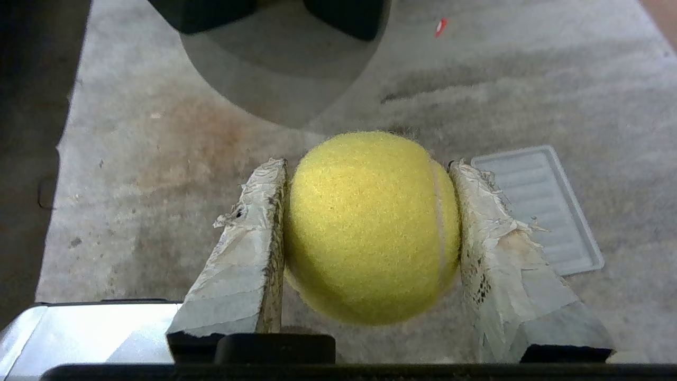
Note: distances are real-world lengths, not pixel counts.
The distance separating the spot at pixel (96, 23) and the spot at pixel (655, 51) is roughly 151.9 cm.
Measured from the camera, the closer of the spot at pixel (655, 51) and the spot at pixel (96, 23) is the spot at pixel (655, 51).
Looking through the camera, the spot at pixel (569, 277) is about 64.3 cm away.
